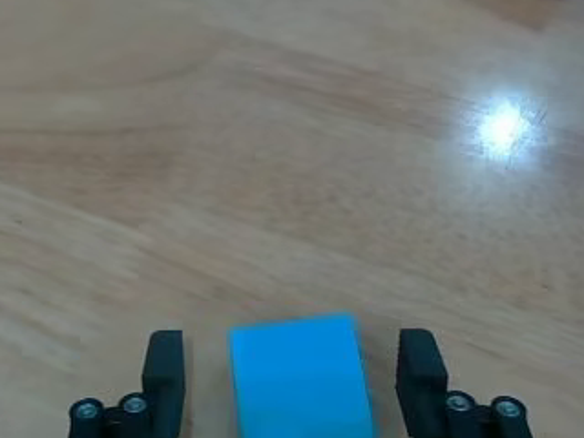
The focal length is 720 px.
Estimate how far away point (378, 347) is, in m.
0.198
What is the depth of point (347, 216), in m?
0.214
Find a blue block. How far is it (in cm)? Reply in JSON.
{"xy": [302, 396], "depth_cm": 16.3}
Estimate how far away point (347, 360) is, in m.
0.166
